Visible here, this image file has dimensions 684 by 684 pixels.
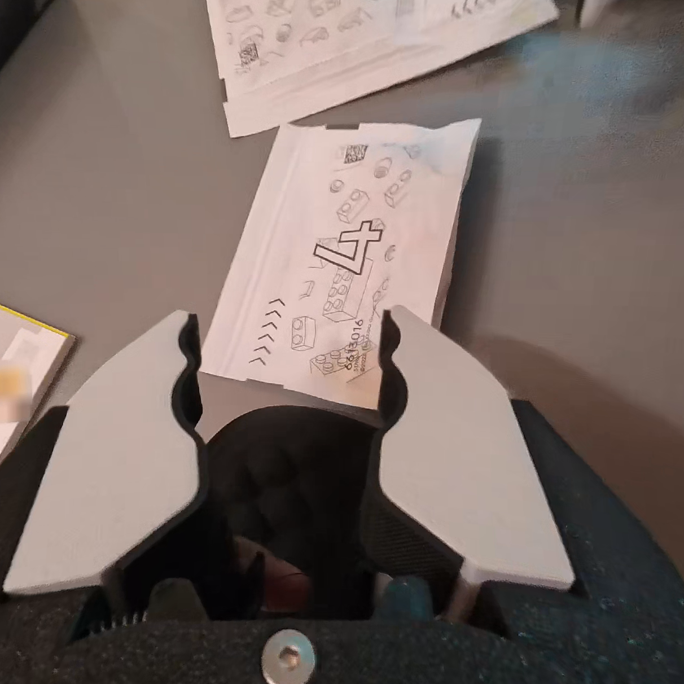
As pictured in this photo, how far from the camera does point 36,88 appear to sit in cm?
27.2

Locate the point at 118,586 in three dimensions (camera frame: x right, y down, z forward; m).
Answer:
(-0.031, 0.034, 0.059)

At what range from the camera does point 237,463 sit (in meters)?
0.171

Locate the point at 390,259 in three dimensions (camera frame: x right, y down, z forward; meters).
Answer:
(0.019, -0.035, 0.200)

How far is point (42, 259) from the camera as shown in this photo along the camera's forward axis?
228 mm

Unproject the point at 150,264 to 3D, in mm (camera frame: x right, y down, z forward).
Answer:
(-98, -39, 222)

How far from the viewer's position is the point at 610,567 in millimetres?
67

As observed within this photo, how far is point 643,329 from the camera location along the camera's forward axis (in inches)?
7.59

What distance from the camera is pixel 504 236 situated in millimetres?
211

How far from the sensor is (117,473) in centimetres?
7.3

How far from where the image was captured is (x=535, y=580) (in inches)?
2.53

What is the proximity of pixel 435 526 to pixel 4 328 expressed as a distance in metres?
0.237

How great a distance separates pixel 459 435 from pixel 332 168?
0.584 ft

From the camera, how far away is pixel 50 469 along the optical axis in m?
0.072

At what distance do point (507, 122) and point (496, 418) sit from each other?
7.49 inches

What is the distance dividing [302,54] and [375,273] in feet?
0.455
